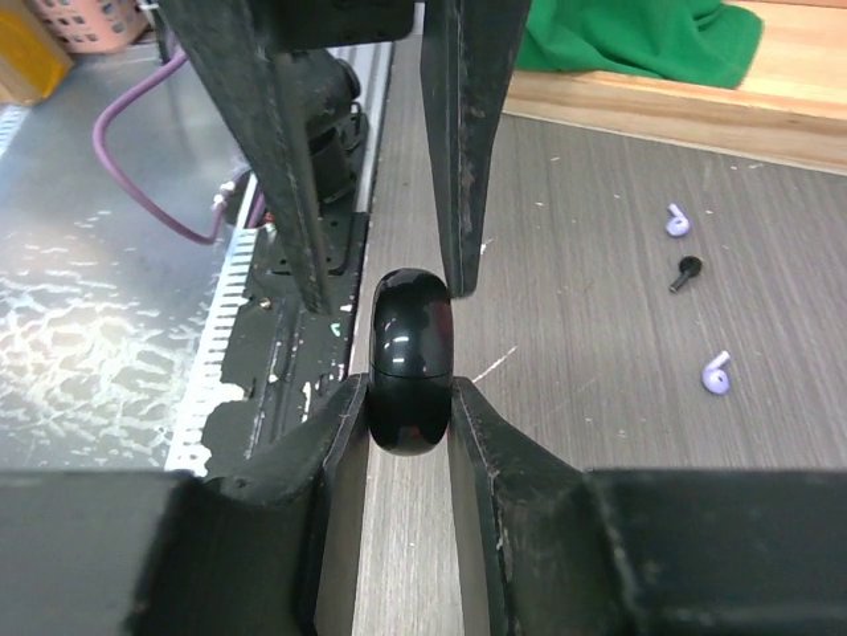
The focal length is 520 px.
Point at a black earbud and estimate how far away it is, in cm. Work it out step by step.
Location: (410, 390)
Opposite edges: (406, 455), (415, 269)
Apparent size = √((415 − 406)² + (455 − 269)²) = 186 px
Real size ≈ 4.5 cm
Distance = focal length × real size ÷ apparent size = 520 × 4.5 ÷ 186 = 12.6 cm
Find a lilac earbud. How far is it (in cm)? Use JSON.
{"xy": [716, 380], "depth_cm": 34.3}
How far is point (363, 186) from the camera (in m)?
0.494
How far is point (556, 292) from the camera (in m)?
0.406
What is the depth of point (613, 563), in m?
0.033
